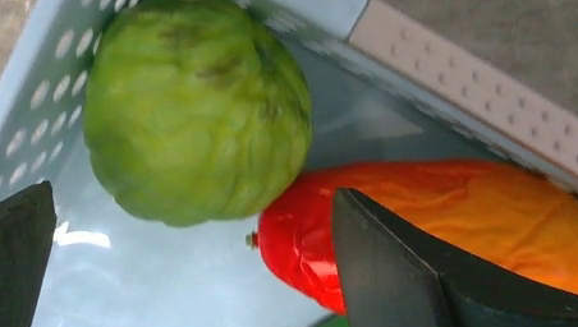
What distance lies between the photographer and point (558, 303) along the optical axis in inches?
2.95

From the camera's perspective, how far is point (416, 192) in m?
0.178

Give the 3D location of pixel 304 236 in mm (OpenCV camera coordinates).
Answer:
(4, 23, 177)

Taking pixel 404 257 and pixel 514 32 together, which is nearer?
pixel 404 257

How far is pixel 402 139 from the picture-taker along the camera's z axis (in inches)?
8.58

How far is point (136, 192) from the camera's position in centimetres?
15.2

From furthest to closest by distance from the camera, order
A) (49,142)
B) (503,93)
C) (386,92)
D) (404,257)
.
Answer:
1. (386,92)
2. (49,142)
3. (503,93)
4. (404,257)

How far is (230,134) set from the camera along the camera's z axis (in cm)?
14.5

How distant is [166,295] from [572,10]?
189 millimetres

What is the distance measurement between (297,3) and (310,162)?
0.328 ft

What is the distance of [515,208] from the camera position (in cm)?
17.6

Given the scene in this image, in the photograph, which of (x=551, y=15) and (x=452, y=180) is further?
(x=551, y=15)

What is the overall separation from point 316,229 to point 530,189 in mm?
66

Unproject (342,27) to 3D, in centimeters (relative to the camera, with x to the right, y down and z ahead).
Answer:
(1.1, -3.1, 12.5)

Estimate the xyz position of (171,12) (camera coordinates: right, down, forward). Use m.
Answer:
(-0.032, -0.041, 0.146)

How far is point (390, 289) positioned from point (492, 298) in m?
0.029

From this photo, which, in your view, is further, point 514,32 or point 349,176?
point 514,32

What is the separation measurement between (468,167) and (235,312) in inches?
4.26

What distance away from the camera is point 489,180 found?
0.182m

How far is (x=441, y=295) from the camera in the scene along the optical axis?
0.275 feet

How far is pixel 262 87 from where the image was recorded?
152mm

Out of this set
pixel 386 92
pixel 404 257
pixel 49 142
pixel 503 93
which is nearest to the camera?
pixel 404 257
